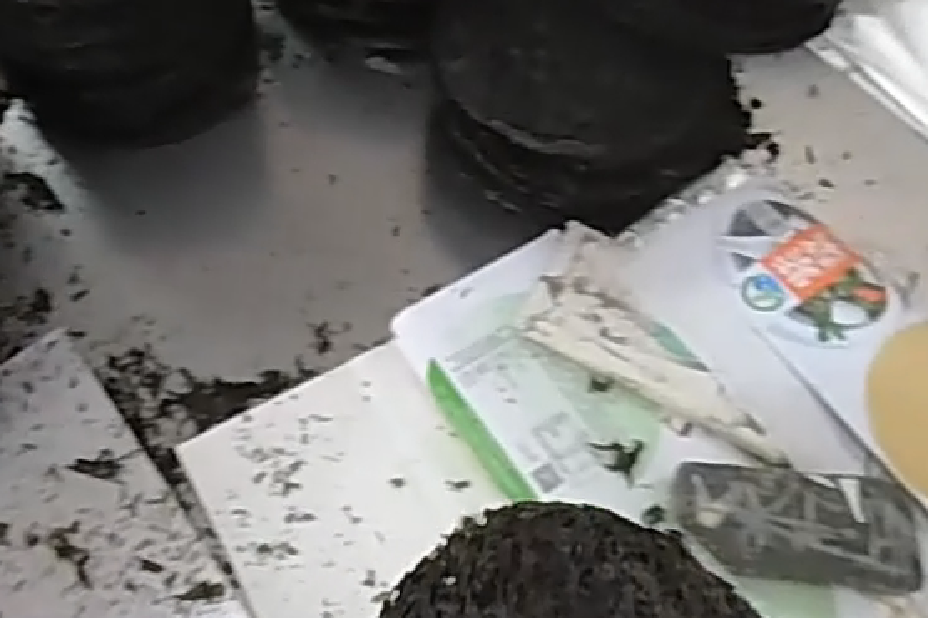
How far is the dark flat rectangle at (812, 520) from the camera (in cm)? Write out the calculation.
Edge pixels: (671, 514), (917, 540)
Actual size ≈ 15.3 cm
Apparent size = √((917 − 671)² + (540 − 514)²) = 247 px
Focal length ≈ 950 px
Depth = focal length × actual size ÷ apparent size = 950 × 15.3 ÷ 247 = 58.8 cm
